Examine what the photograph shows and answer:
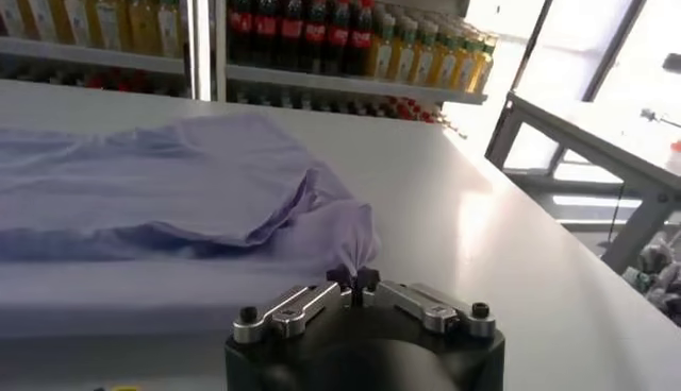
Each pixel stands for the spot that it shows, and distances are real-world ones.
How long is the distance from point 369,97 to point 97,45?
91.0cm

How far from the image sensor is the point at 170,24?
3.124 feet

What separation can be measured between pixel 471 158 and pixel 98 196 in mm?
490

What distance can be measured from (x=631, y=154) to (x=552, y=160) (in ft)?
5.963

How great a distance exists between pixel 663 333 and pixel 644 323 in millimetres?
14

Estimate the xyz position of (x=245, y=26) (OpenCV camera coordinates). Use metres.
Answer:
(-0.283, -0.491, 0.993)

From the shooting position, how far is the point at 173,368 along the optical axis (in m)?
0.205

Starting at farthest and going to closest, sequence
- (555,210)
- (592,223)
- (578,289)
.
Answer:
1. (555,210)
2. (592,223)
3. (578,289)

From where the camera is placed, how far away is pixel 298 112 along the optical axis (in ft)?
1.915

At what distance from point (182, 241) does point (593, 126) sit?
3.174 ft

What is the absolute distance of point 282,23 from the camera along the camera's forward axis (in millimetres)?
1022

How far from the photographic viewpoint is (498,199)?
0.452m

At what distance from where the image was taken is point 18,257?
0.777 feet

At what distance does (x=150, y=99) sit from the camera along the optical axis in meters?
0.523

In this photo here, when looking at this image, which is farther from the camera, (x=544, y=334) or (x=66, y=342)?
(x=544, y=334)

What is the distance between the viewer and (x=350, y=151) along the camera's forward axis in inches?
19.63

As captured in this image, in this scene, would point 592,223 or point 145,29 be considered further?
point 592,223

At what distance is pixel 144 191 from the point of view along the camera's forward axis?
0.304m

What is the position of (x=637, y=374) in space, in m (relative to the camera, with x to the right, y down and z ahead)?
(0.216, 0.131, 0.255)

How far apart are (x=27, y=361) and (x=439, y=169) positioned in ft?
1.501

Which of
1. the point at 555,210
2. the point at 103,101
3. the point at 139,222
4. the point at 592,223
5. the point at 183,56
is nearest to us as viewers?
the point at 139,222

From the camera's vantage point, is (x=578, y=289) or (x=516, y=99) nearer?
(x=578, y=289)

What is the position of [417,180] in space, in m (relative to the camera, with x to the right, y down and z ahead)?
(0.097, -0.022, 0.459)
